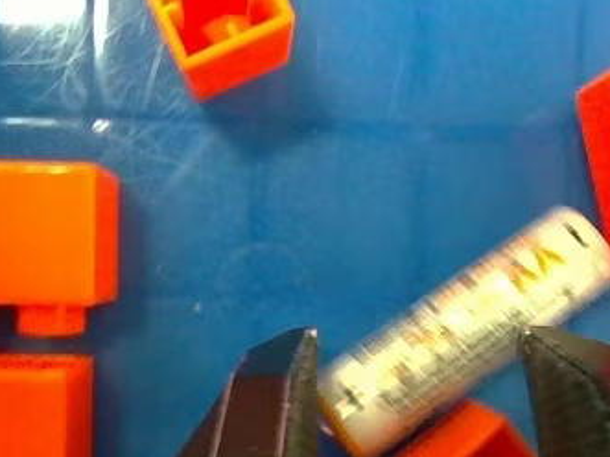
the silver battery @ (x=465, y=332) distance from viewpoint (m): 0.113
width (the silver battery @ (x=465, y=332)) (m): 0.016
